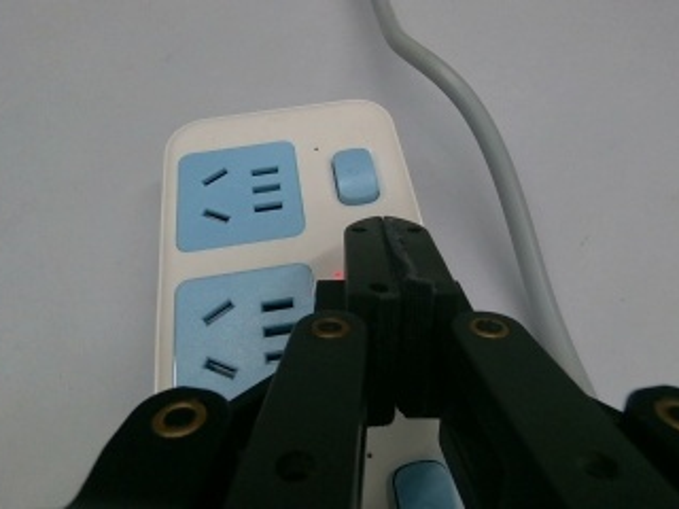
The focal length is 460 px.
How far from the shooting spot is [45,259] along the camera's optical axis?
15.7 cm

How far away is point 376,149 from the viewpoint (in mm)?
136

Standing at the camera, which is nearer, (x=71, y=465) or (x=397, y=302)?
(x=397, y=302)

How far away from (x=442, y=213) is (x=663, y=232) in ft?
0.239

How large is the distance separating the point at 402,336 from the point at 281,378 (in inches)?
0.98

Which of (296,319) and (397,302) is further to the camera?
(296,319)

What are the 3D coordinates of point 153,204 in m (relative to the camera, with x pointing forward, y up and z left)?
(0.166, 0.018, 0.066)

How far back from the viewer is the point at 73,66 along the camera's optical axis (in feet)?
0.670

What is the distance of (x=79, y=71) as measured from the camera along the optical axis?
7.97 inches

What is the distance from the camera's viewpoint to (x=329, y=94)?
0.187 m

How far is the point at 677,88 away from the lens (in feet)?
0.589

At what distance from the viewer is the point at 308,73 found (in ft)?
0.636

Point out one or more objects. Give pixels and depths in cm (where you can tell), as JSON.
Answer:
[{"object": "blue switch", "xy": [357, 174], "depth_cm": 12.9}, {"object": "small red light", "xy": [336, 274]}, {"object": "strip", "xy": [221, 128], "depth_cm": 14.2}]

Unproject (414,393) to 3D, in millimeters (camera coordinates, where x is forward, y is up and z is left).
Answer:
(80, -24, -13)

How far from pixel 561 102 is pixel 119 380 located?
0.607 feet

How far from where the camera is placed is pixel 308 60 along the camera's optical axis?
0.198 m

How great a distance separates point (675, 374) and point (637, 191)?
0.210ft

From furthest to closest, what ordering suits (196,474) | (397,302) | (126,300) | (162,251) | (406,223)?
(126,300) → (162,251) → (406,223) → (397,302) → (196,474)
